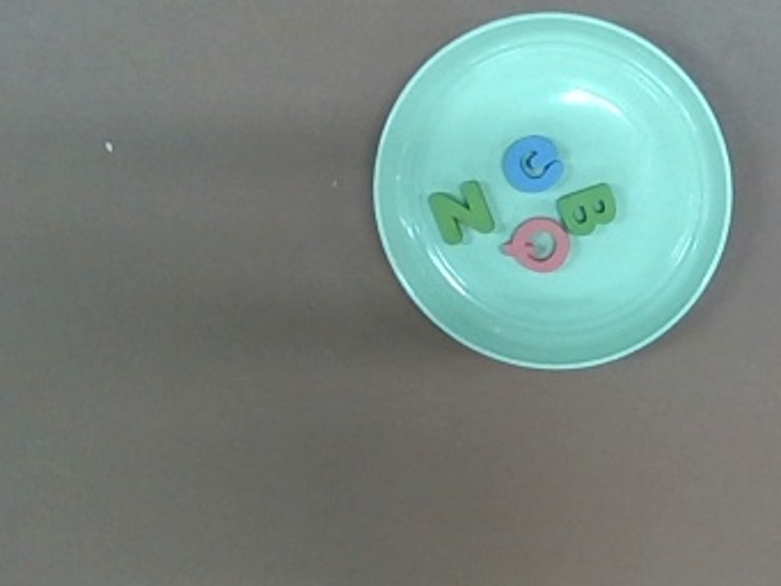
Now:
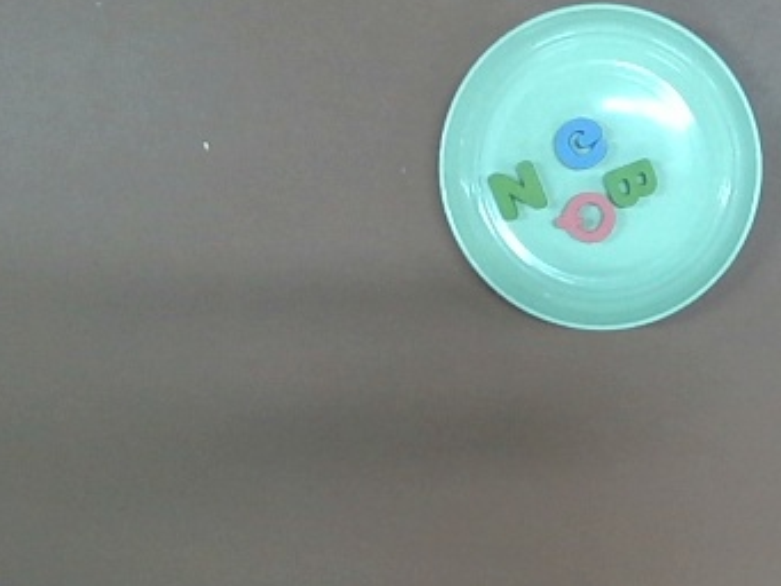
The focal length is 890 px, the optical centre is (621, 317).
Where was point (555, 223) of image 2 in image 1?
[503, 249]
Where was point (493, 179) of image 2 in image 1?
[434, 199]
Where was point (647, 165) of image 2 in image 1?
[606, 191]
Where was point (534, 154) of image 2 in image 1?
[481, 174]
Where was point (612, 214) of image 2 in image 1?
[567, 241]
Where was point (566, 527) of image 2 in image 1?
[512, 559]
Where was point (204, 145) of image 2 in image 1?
[107, 146]
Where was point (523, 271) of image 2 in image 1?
[468, 302]
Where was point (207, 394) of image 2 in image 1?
[122, 417]
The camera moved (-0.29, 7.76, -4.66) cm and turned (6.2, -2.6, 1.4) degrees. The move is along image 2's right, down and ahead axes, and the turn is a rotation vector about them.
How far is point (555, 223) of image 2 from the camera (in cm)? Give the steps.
In image 1: (503, 249)
Lens distortion: small
With the camera's turn undone = (503, 249) rotated by (-6.2, 2.6, -1.4) degrees = (544, 348)
Disparity in y = 348 - 223 = 125 px
Pixels from centre = 348 - 317 = 31 px
Depth = (focal length · move down - pixels from centre · move ahead) / disparity = (890 · 7.76 - 31 · (-4.66)) / 125 = (6906.4 - (-144.46)) / 125 = 7050.86 / 125 = 56.4 cm
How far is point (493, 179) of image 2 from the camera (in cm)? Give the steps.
In image 1: (434, 199)
Lens distortion: small
With the camera's turn undone = (434, 199) rotated by (-6.2, 2.6, -1.4) degrees = (476, 301)
Disparity in y = 301 - 179 = 122 px
Pixels from centre = 301 - 317 = -16 px
Depth = (focal length · move down - pixels from centre · move ahead) / disparity = (890 · 7.76 - (-16) · (-4.66)) / 122 = (6906.4 - 74.56) / 122 = 6831.84 / 122 = 56.0 cm
